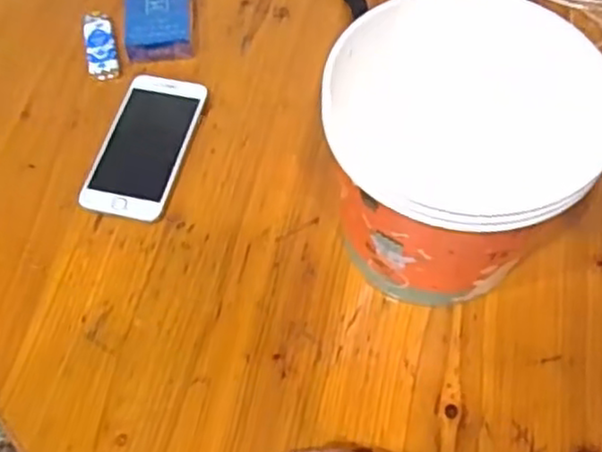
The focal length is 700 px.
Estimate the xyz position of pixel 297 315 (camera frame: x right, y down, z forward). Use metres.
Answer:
(-0.002, 0.062, 0.484)

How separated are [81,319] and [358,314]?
19.2cm

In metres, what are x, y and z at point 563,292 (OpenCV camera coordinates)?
(0.185, 0.047, 0.493)

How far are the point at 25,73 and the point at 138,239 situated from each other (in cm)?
19.6

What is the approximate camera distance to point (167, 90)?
0.574 m

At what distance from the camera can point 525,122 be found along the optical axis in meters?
0.391

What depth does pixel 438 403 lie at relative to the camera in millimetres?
454

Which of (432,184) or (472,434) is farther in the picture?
(472,434)

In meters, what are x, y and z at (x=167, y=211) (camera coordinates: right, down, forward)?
(-0.100, -0.011, 0.523)

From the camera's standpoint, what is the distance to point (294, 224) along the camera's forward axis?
1.710ft

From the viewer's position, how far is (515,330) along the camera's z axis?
47.9cm

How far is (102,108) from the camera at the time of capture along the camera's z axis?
571mm

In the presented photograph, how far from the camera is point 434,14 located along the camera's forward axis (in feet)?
1.378

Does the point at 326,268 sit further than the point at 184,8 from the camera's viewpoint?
No

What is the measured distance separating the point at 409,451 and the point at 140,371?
0.182 m

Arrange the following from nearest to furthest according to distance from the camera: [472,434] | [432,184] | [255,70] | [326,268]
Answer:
[432,184] → [472,434] → [326,268] → [255,70]

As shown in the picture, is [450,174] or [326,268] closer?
[450,174]

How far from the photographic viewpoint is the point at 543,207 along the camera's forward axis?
372 millimetres

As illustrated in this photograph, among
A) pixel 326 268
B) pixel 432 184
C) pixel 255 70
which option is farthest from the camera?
pixel 255 70

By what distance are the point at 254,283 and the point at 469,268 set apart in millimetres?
156

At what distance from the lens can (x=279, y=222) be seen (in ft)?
1.713

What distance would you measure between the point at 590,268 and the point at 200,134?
312 millimetres

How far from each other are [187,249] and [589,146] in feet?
0.918
